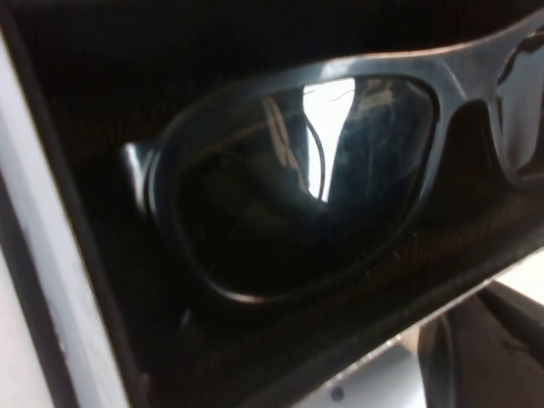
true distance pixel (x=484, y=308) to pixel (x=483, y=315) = 0.3 centimeters
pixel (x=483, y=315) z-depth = 9.3 centimeters
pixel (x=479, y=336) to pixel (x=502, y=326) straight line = 0.6 centimeters
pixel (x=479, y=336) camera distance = 8.6 centimeters
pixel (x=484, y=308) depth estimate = 9.6 centimeters
